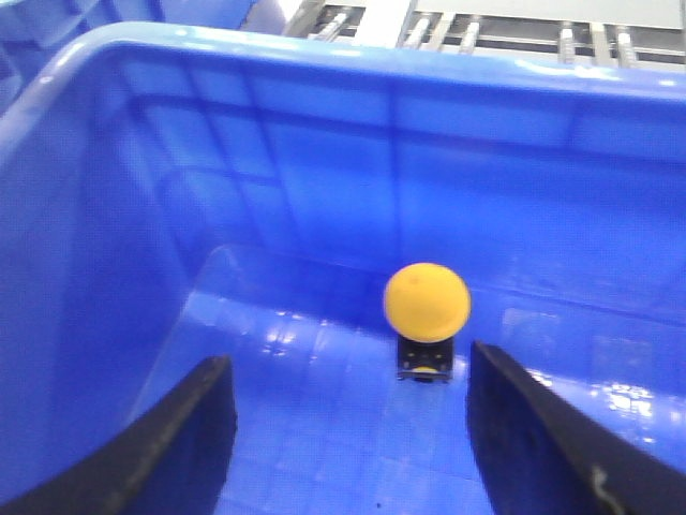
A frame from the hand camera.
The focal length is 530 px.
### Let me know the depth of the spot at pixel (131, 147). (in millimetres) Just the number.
262

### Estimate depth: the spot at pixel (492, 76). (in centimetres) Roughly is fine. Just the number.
19

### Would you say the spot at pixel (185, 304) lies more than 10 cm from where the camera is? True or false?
true

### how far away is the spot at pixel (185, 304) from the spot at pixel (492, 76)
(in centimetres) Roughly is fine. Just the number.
23

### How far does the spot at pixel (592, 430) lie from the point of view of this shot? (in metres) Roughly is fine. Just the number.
0.08

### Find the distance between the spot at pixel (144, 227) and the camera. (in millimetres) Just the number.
286

